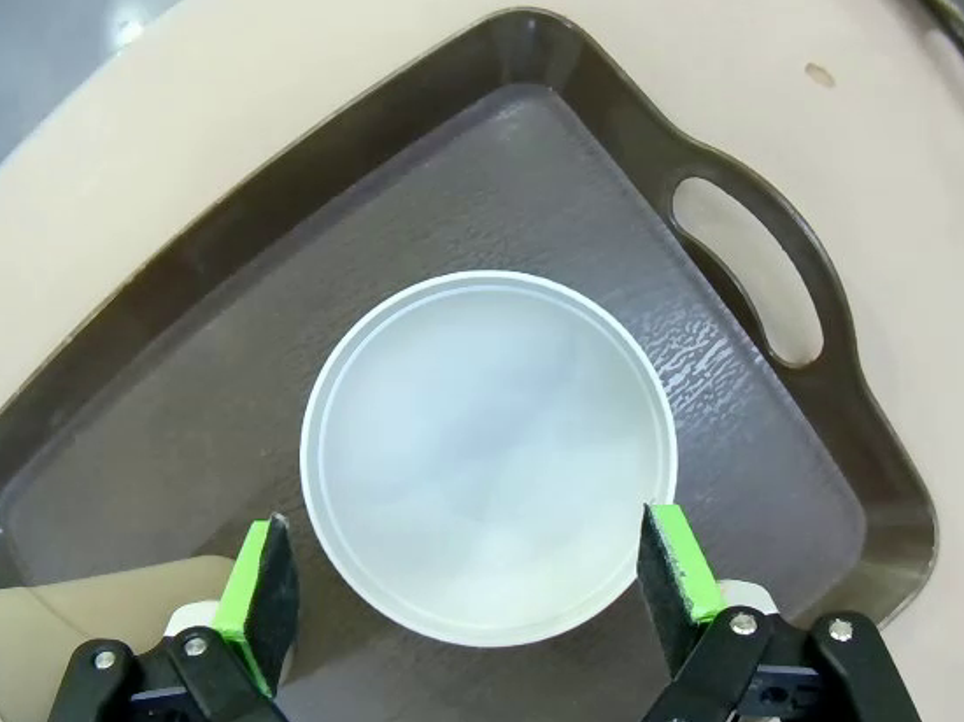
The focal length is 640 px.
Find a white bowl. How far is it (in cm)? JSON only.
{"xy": [488, 442], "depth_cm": 22.1}
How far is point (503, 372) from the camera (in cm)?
21.9
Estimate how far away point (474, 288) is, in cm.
19.2
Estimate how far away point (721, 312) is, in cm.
24.0
